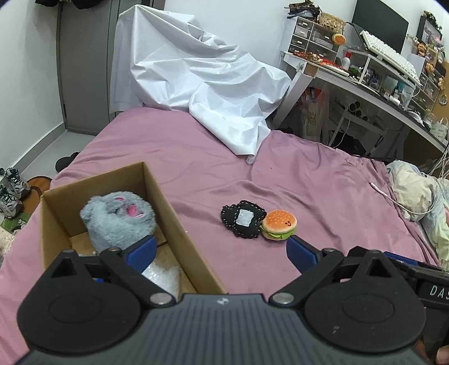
Estimate how far from the lens the white sheet at pixel (167, 63) is. Answer in inches. No need to be exact. -> 23 inches, roughly.
With the gripper opened to 5.1 inches, will the black felt toy at pixel (242, 218) fit between the fingers? True or false? -> True
Of the pink bed cover at pixel (318, 183) and the black felt toy at pixel (242, 218), which is a longer way from the camera? -> That's the pink bed cover.
